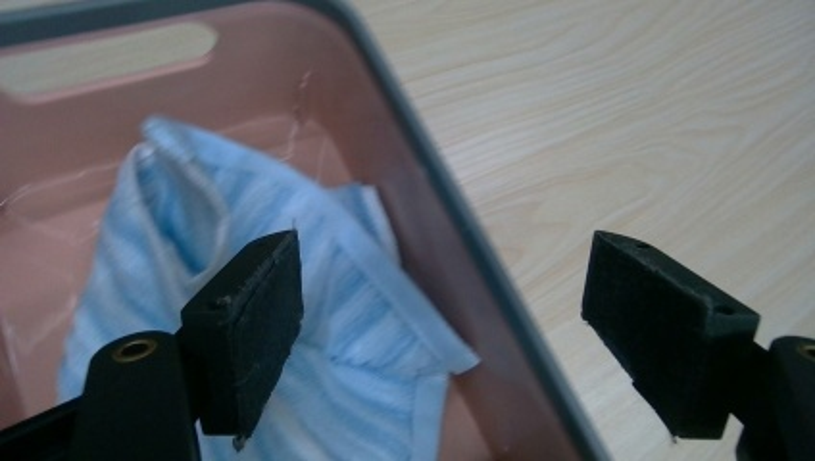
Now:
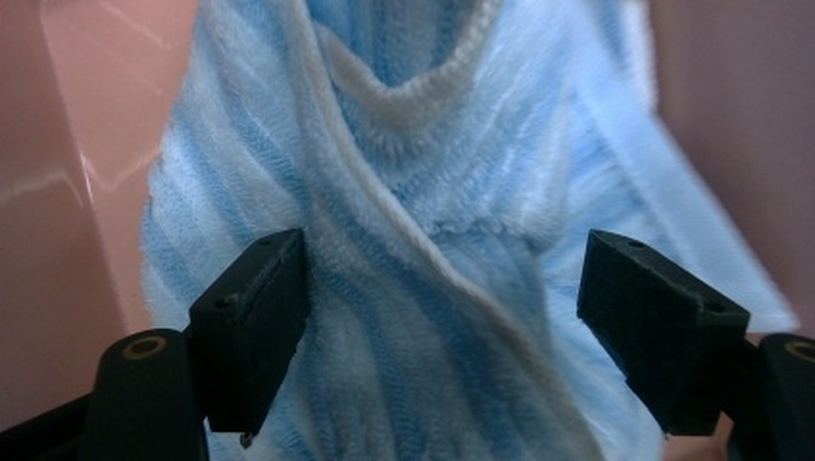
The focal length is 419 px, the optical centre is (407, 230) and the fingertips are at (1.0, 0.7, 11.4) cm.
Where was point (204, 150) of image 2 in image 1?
[103, 319]
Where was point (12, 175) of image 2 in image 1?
out of view
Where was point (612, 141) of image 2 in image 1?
[367, 271]
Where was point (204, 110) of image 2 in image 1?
[102, 294]
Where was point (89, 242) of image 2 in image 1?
[11, 400]
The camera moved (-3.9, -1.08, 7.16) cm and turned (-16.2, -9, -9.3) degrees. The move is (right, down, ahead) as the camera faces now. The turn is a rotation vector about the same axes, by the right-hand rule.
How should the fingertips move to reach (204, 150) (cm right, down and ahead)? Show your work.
Match in image 1: (103, 319)
Lens distortion: small
With the camera's turn undone = (103, 319) rotated by (16.2, 9, 9.3) degrees = (195, 156)
Shift in x = 195 - 204 = -9 px, too small to triangulate
Depth: about 10.0 cm
Right of the camera = (x - centre x) * depth / focal length = (204 - 407) * 10.0 / 419 = -4.8 cm
Down from the camera = (y - centre y) * depth / focal length = (150 - 230) * 10.0 / 419 = -1.9 cm
Offset = (right, down, depth) - fingertips = (-4.8, -1.9, 10.0) - (1.0, 0.7, 11.4) = (-5.8, -2.6, -1.4) cm
If I closed now, would that point be between the fingertips? no
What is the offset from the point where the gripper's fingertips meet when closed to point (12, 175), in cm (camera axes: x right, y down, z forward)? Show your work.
Match in image 1: out of view, so can't triangulate
Depth: about 12.5 cm
Right of the camera = (x - centre x) * depth / focal length = (12 - 407) * 12.5 / 419 = -11.8 cm
Down from the camera = (y - centre y) * depth / focal length = (175 - 230) * 12.5 / 419 = -1.6 cm
Offset = (right, down, depth) - fingertips = (-11.8, -1.6, 12.5) - (1.0, 0.7, 11.4) = (-12.8, -2.3, 1.1) cm
If I closed now, would that point be between the fingertips? no
